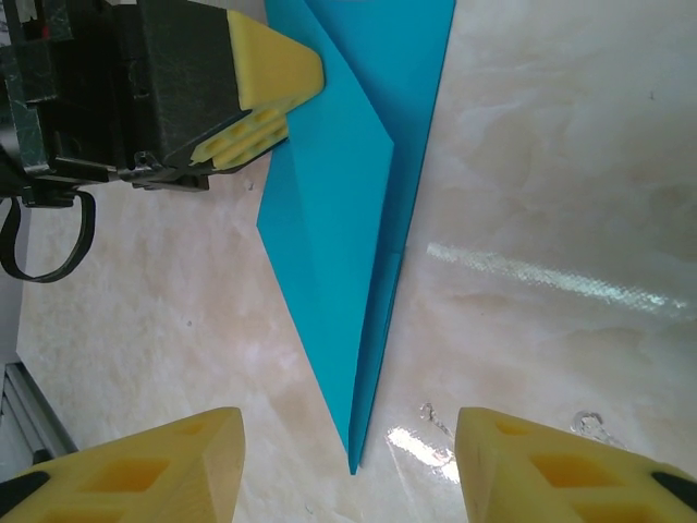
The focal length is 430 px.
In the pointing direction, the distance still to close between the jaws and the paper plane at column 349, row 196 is 94 mm.
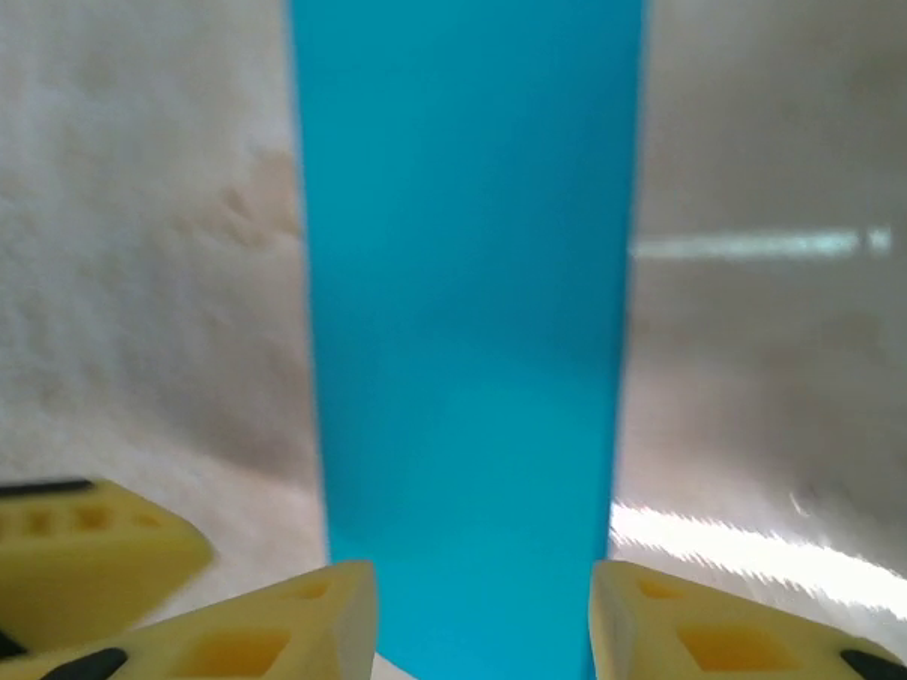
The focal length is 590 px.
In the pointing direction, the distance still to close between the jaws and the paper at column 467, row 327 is 61 mm.
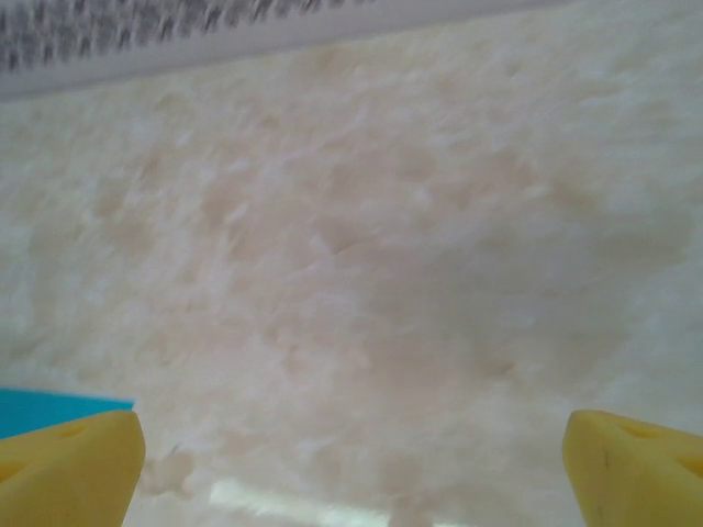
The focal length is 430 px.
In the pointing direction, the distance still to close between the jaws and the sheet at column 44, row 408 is 172 mm.
